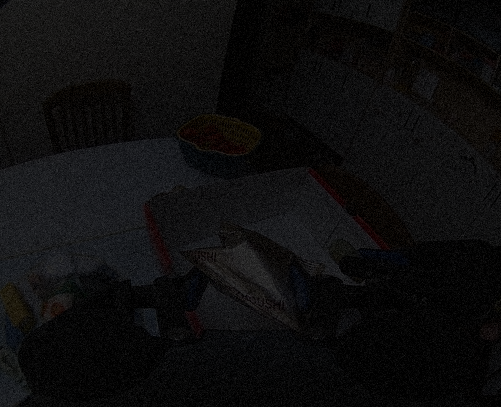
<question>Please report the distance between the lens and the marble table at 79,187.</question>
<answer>Approx. 39.0 cm.</answer>
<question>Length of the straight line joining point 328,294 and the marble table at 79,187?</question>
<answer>Approx. 49.4 cm.</answer>
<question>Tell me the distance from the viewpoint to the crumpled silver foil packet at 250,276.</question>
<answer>Approx. 12.7 cm.</answer>
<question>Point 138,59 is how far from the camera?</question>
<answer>Approx. 88.3 cm.</answer>
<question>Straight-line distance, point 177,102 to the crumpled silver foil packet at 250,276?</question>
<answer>Approx. 128.0 cm.</answer>
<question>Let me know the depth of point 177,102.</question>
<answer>Approx. 117.1 cm.</answer>
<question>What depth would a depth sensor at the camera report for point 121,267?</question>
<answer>Approx. 30.7 cm.</answer>
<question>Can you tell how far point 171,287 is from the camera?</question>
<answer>Approx. 9.3 cm.</answer>
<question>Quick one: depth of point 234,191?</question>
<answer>Approx. 34.0 cm.</answer>
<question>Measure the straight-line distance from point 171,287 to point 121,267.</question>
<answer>Approx. 27.0 cm.</answer>
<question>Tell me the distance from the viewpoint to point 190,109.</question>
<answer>Approx. 123.7 cm.</answer>
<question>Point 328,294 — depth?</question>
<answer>Approx. 8.4 cm.</answer>
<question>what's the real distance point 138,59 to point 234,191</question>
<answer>Approx. 102.9 cm.</answer>
